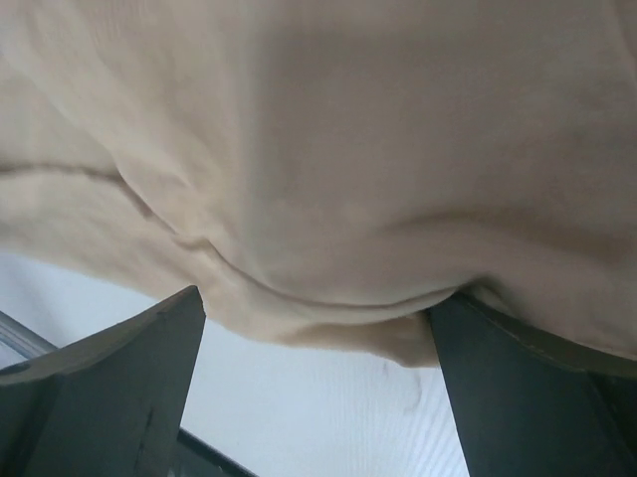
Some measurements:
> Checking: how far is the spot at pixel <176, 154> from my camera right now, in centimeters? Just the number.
16.7
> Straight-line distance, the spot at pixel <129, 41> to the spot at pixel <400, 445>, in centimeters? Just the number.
24.3
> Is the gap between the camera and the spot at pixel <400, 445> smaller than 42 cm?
Yes
